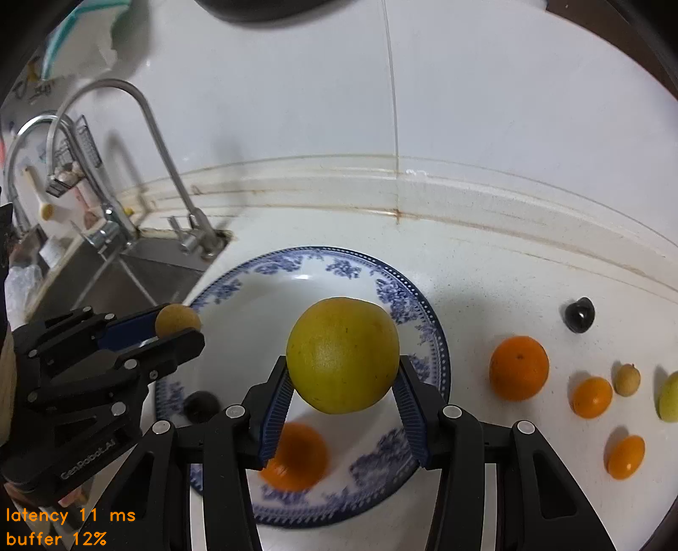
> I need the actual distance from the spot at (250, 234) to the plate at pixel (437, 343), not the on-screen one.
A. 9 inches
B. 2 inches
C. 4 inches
A
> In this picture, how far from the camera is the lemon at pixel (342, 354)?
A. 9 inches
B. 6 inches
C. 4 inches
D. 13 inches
C
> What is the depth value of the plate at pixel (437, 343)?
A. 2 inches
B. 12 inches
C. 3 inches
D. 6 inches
D
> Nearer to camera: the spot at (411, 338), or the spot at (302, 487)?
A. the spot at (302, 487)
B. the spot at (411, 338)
A
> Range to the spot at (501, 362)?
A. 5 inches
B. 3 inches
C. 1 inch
A
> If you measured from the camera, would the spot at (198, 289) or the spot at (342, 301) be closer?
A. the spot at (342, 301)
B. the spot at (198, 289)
A
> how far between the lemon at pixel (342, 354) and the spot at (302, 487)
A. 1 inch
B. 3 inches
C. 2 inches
B
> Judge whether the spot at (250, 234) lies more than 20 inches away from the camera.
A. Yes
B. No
B
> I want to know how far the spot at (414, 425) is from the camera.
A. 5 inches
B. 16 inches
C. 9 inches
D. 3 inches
D
